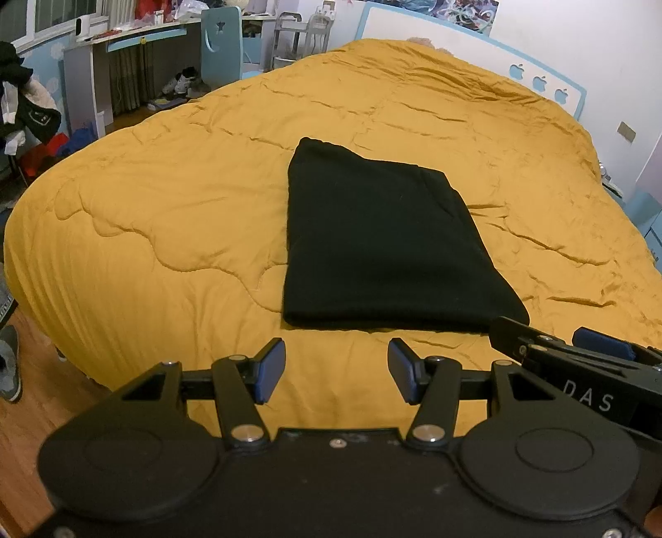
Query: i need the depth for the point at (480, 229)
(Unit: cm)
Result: ~45.5 centimetres
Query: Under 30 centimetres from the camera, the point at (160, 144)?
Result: No
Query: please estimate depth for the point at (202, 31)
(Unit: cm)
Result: ~80.8 centimetres
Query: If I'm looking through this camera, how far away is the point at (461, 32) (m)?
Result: ~1.312 metres
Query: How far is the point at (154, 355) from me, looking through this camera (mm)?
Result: ~214 millimetres
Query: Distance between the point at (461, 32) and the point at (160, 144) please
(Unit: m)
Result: ~1.816 metres
